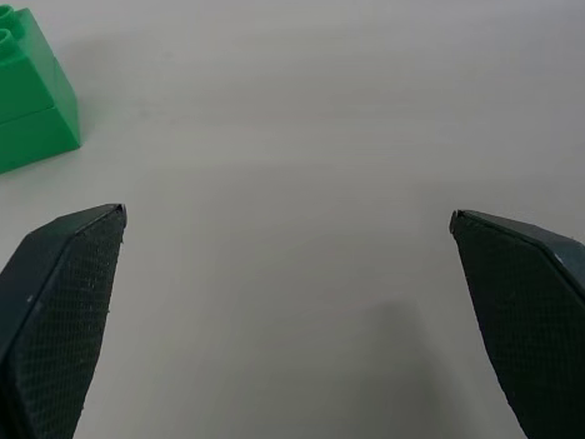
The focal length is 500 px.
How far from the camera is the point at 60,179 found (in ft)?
0.531

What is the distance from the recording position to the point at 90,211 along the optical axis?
9.0 cm

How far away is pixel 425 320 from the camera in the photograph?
108 mm

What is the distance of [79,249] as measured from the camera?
74 mm

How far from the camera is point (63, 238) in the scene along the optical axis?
7.2cm

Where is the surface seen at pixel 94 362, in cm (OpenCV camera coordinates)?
(-3.3, 2.4, 8.1)

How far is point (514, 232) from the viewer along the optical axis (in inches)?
3.31

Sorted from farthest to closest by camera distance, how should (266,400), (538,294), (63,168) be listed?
(63,168), (266,400), (538,294)

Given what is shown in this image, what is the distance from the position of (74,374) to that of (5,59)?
11.7 centimetres

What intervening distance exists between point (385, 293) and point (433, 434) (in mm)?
31

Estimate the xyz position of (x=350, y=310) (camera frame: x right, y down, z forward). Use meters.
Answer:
(0.013, 0.020, 0.113)

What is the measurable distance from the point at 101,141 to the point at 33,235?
0.346ft

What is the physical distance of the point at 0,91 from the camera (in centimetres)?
14.8

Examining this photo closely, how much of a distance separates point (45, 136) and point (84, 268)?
11.0 centimetres

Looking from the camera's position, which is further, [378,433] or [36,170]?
[36,170]

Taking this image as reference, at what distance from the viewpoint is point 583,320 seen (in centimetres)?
6.8

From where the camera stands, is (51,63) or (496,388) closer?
(496,388)

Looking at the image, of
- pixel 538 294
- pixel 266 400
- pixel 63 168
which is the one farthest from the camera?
pixel 63 168

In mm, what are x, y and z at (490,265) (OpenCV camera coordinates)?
(35, 8, 90)

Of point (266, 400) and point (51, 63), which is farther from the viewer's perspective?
point (51, 63)

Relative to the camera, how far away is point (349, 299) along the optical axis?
4.52 inches

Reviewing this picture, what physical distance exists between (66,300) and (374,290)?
0.225 feet
